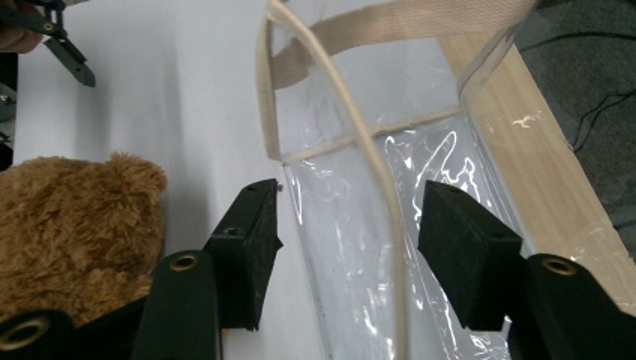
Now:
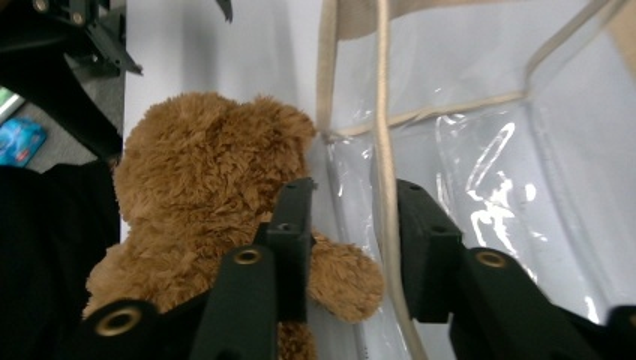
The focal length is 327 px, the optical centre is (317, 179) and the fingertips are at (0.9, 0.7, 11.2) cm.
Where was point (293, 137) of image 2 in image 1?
[137, 192]
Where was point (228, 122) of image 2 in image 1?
[58, 189]
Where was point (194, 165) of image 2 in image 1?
[13, 235]
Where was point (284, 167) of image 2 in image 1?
[119, 224]
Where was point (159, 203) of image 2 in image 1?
out of view
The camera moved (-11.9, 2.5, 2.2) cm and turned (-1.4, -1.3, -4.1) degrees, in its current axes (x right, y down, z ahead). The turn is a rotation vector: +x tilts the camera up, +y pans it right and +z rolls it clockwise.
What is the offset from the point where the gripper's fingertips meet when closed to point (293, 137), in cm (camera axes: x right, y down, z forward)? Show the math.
Same point in image 1: (137, 192)
Lens distortion: small
Corrected for the turn = (137, 192) rotated by (1.4, 1.3, 4.1) degrees = (146, 171)
Parallax in x = 146 - 293 = -147 px
Pixels from centre = 146 - 317 = -171 px
Depth = (focal length × move right - pixels from centre × move ahead) / parallax = (327 × (-11.9) - (-171) × 2.2) / (-147) = (-3891.3 - (-376.2)) / (-147) = -3515.1 / (-147) = 23.9 cm
Right of the camera = (x - centre x) × depth / focal length = (293 - 317) × 23.9 / 327 = -1.8 cm
Down from the camera = (y - centre y) × depth / focal length = (137 - 179) × 23.9 / 327 = -3.1 cm
Offset = (right, down, depth) - fingertips = (-1.8, -3.1, 23.9) - (0.9, 0.7, 11.2) = (-2.7, -3.8, 12.7) cm
Would the fingertips close on that exact spot? no
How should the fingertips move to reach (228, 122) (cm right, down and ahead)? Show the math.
Same point in image 1: (58, 189)
Lens distortion: small
Corrected for the turn = (58, 189) rotated by (1.4, 1.3, 4.1) degrees = (70, 163)
Parallax in x = 70 - 228 = -158 px
Pixels from centre = 70 - 317 = -247 px
Depth = (focal length × move right - pixels from centre × move ahead) / parallax = (327 × (-11.9) - (-247) × 2.2) / (-158) = (-3891.3 - (-543.4)) / (-158) = -3347.9 / (-158) = 21.2 cm
Right of the camera = (x - centre x) × depth / focal length = (228 - 317) × 21.2 / 327 = -5.8 cm
Down from the camera = (y - centre y) × depth / focal length = (122 - 179) × 21.2 / 327 = -3.7 cm
Offset = (right, down, depth) - fingertips = (-5.8, -3.7, 21.2) - (0.9, 0.7, 11.2) = (-6.7, -4.4, 10.0) cm
Would the fingertips close on that exact spot? no
